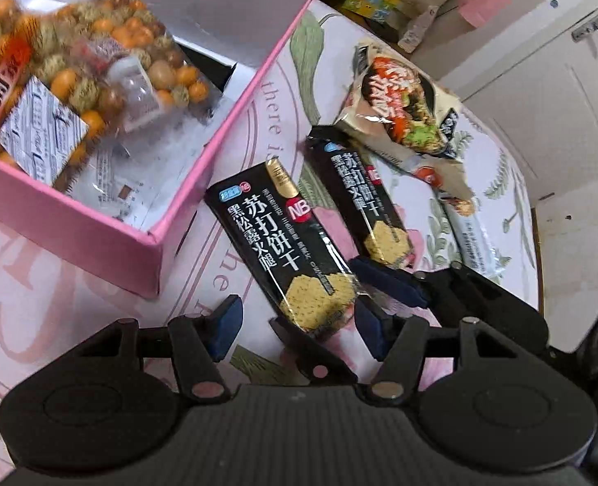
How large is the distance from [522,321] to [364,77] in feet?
0.783

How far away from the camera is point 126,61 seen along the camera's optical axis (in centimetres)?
12.8

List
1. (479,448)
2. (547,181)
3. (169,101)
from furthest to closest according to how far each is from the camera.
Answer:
(547,181) → (169,101) → (479,448)

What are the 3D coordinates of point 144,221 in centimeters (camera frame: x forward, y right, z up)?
(15.9, -8.8, 1.2)

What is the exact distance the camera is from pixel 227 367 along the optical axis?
0.157 metres

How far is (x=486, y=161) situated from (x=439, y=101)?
16.6cm

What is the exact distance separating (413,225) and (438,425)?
0.233m

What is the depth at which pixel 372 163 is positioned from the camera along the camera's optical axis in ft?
0.771

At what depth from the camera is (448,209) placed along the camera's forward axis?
28.5 cm

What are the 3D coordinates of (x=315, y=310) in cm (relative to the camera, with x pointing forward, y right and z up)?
(17.3, 0.9, -3.8)

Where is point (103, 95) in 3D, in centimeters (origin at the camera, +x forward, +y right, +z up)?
(11.1, -9.3, 6.9)

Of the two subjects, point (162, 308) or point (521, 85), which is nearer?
point (162, 308)

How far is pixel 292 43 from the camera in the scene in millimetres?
263

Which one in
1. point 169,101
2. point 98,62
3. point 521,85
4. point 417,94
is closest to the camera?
point 98,62

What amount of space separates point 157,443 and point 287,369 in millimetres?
134

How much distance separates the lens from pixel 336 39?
0.305 meters

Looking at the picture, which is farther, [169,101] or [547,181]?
[547,181]

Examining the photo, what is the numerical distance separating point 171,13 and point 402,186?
0.256 m

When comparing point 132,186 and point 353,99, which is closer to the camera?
point 132,186

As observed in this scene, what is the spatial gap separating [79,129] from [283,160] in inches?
5.61

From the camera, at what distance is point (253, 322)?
0.173m

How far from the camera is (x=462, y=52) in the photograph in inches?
37.43

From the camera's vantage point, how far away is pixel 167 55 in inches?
6.10
